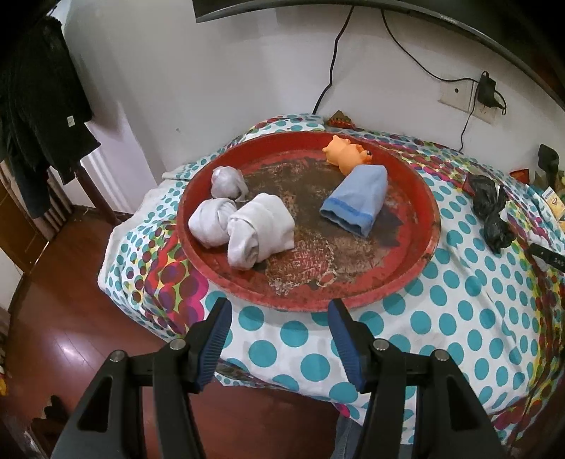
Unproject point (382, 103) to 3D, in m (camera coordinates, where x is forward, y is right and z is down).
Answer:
(0.378, 0.235, -0.320)

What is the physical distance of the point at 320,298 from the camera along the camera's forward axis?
19.6cm

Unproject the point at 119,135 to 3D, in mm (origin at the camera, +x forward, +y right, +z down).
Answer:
(665, -691, -469)

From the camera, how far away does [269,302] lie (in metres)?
0.158

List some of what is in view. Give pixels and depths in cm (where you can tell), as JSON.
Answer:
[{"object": "red tray", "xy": [428, 226], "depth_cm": 20.3}, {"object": "wooden floor", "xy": [53, 353]}]

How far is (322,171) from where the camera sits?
328 mm

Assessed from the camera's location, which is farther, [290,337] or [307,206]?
[307,206]

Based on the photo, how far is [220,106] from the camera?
503 mm

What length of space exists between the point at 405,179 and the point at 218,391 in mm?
829

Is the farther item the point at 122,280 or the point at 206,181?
the point at 122,280

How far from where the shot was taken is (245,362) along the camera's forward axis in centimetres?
16.7

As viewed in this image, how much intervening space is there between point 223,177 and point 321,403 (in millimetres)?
730

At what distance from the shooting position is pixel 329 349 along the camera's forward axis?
6.54 inches

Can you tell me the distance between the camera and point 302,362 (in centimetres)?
16.2

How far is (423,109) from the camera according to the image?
0.342m

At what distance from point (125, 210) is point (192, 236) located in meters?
1.324

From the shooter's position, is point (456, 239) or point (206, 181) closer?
point (456, 239)

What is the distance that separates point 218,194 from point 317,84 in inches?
14.43
